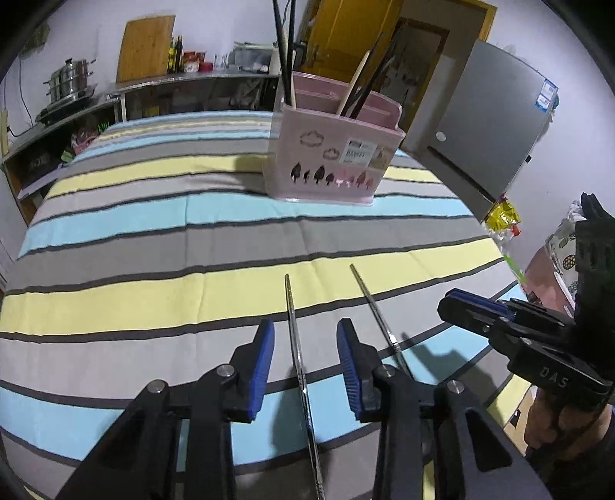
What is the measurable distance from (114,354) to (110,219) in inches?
5.82

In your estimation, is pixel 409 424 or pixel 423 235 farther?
pixel 423 235

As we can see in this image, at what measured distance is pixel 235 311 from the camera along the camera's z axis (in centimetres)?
16.9

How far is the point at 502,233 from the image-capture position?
99.0cm

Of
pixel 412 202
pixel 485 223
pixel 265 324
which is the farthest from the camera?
pixel 485 223

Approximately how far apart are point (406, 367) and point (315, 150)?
0.224 metres

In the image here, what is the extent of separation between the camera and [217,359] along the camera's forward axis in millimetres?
143

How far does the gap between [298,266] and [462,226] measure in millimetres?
310

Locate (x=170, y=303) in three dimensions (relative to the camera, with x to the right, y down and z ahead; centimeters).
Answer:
(-10.1, 2.9, 15.8)

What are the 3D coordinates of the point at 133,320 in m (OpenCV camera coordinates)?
(-0.128, 0.042, 0.140)

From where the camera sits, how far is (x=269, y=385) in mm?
141

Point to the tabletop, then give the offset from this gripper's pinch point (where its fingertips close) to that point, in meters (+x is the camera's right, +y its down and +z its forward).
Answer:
[154,239], offset (-0.139, -0.058, 0.057)

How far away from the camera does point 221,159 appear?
0.294 metres

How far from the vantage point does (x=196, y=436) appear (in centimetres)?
4.7

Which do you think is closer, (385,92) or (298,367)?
(298,367)

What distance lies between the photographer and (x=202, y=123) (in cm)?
38.5

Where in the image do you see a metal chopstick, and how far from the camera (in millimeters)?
(298,346), 164 millimeters

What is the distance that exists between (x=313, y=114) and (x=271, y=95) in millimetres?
1612

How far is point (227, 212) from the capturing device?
23.0cm
